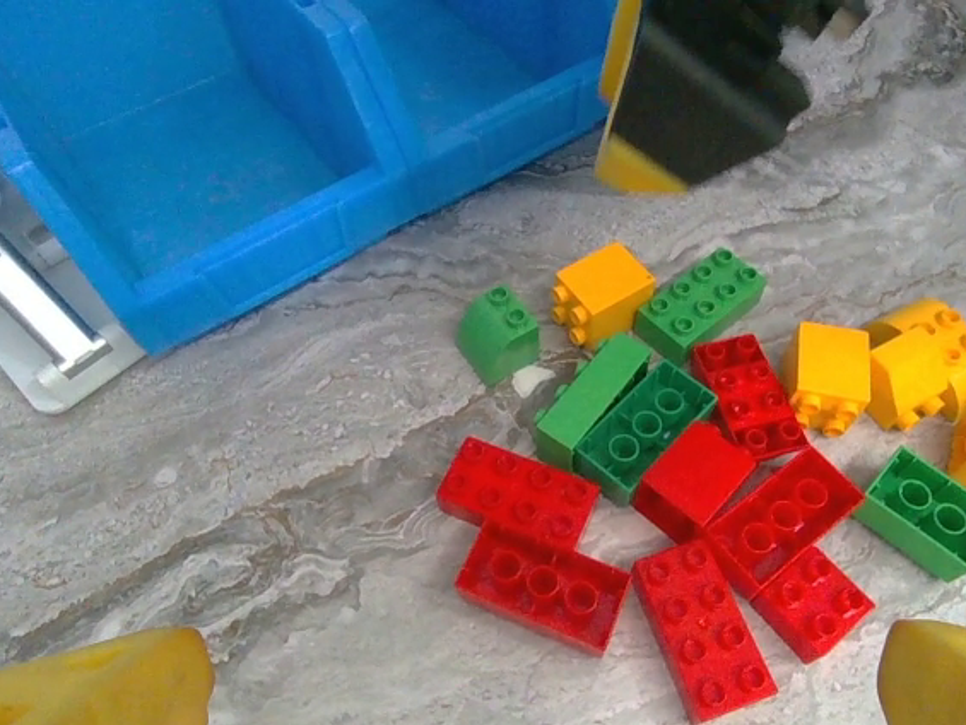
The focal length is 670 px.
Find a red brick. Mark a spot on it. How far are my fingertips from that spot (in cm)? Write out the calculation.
Where the fingertips would meet: pixel (540, 663), depth ≈ 9.3 cm
Red brick: pixel (541, 592), depth ≈ 27.1 cm
Ahead = object depth - fingertip depth = 27.1 - 9.3 = 17.8 cm
Right of the fingertips ≈ 0.3 cm
Down from the fingertips ≈ 3.8 cm
Total distance = √(ahead² + right² + down²) = √(17.8² + 0.3² + 3.8²) = 18.2 cm
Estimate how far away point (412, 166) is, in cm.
33.8
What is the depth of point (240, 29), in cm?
41.3
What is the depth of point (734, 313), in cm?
34.1
